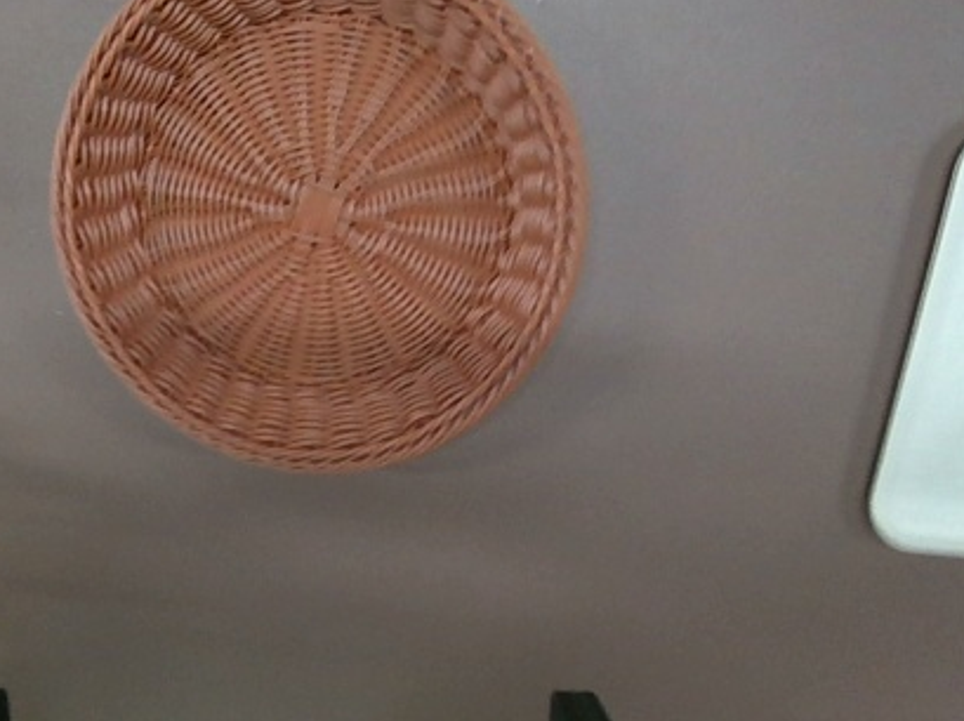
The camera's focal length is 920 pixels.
Quick one: is the basket weave under 69 cm wide? True or false? Answer: true
